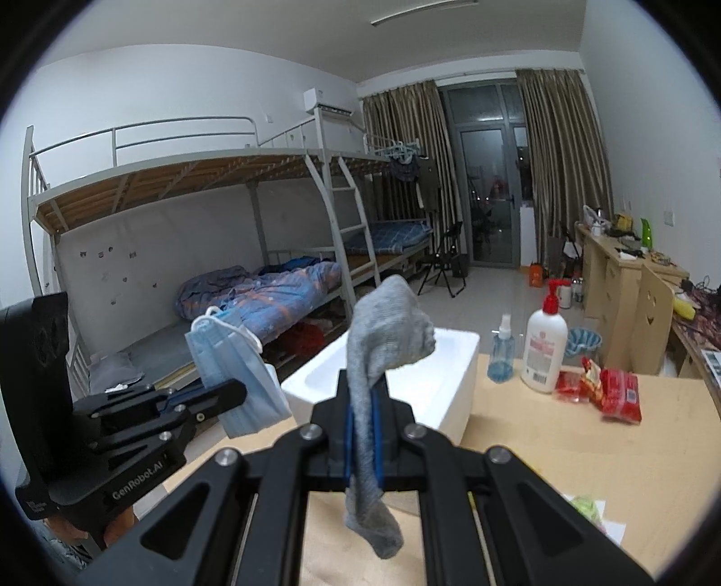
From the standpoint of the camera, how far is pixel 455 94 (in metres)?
2.823

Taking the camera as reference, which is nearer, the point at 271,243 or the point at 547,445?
the point at 547,445

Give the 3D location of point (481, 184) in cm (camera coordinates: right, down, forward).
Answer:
(162.6, -164.6, 321.7)

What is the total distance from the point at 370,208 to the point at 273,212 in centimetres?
173.8

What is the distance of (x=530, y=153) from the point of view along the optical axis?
257.4cm

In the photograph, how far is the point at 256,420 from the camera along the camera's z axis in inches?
6.75

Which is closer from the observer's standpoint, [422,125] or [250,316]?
[250,316]

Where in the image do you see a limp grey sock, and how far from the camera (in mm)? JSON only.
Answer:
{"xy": [383, 334], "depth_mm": 116}

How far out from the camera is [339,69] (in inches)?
110.02

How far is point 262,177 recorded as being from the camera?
2.270m

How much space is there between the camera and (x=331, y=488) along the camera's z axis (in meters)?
0.066

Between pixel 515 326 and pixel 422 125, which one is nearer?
pixel 515 326

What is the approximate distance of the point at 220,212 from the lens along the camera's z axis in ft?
7.048

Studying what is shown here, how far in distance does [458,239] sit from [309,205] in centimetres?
190.4

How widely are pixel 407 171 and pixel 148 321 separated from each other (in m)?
2.789

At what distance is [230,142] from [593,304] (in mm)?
3694

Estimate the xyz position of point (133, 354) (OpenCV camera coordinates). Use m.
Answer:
(-1.536, 0.323, 1.369)

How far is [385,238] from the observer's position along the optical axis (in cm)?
330.9
